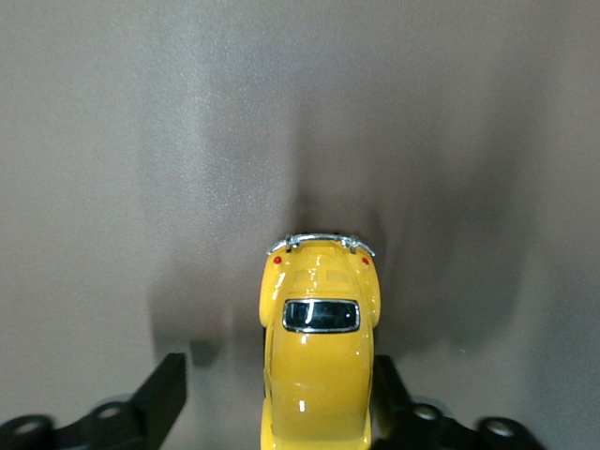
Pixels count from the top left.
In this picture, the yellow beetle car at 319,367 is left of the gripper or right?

right

